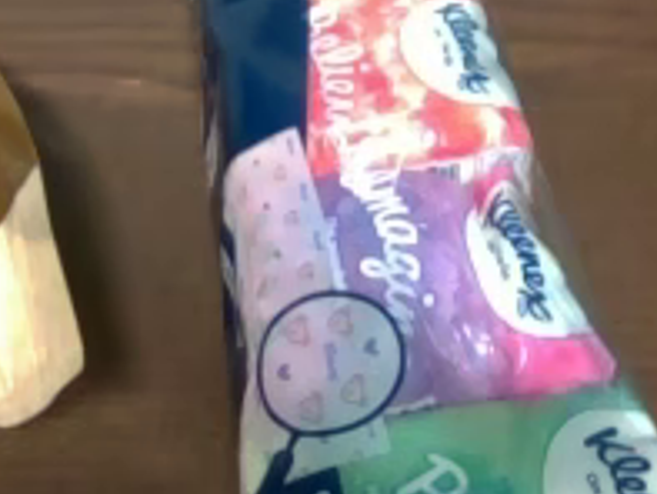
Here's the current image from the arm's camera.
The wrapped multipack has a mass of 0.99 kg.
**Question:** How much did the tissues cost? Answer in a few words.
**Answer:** Can't tell from the photo.

**Question:** please estimate depth for the Kleenex tissue pack at column 438, row 268
**Answer:** That's 0.201 m.

**Question:** Depth reading at the surface at column 328, row 245?
**Answer:** I'd estimate 0.204 m.

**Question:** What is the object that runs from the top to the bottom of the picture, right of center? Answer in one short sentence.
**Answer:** It is a plastic-wrapped multipack of Kleenex tissues.

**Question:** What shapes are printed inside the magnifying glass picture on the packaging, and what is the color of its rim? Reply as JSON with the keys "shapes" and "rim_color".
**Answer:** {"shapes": "hearts", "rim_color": "dark blue"}

**Question:** What distance is the surface at column 508, row 158 from the camera at?
**Answer:** Maybe 0.223 m.

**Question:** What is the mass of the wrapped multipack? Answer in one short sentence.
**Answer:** The wrapped multipack has a mass of 0.99 kg.

